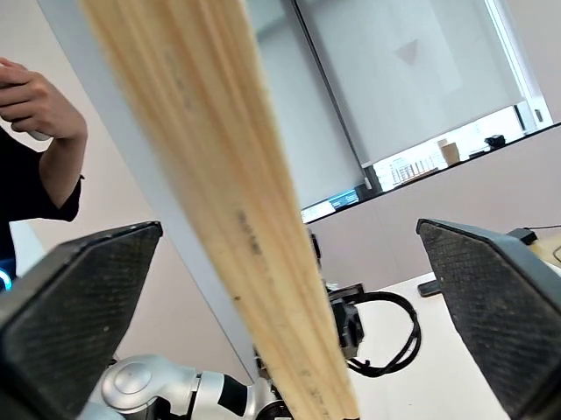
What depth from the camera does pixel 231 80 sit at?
0.279 ft

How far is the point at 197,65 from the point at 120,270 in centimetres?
6.4

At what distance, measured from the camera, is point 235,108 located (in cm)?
8.8

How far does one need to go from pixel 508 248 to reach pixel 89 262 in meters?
0.100

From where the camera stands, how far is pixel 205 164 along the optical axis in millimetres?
93

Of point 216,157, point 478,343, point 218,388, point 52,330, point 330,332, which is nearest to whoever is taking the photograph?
point 52,330

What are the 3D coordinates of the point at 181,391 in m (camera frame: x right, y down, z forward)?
(-0.137, 0.224, 0.339)

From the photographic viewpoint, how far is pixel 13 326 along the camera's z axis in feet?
0.142

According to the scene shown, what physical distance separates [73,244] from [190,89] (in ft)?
0.180

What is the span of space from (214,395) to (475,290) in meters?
0.379

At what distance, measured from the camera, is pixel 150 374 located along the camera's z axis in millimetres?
336

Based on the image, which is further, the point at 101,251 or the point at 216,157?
the point at 216,157

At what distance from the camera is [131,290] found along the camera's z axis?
0.077 metres

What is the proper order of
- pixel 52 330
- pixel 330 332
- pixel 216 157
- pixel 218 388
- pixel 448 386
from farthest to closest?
pixel 448 386, pixel 218 388, pixel 330 332, pixel 216 157, pixel 52 330

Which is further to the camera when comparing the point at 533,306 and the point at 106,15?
the point at 106,15

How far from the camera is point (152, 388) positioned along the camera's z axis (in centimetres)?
32.9

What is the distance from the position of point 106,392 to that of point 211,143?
1.231ft

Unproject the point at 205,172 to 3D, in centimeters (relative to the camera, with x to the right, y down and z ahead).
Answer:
(-2.9, -1.6, 9.5)

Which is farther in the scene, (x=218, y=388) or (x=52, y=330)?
(x=218, y=388)

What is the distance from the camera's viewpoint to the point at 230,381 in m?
0.370

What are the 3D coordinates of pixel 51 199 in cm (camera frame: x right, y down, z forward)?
(-48.6, -3.3, 54.6)

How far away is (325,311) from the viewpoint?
13.4 centimetres

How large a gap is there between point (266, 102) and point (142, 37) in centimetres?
4.0
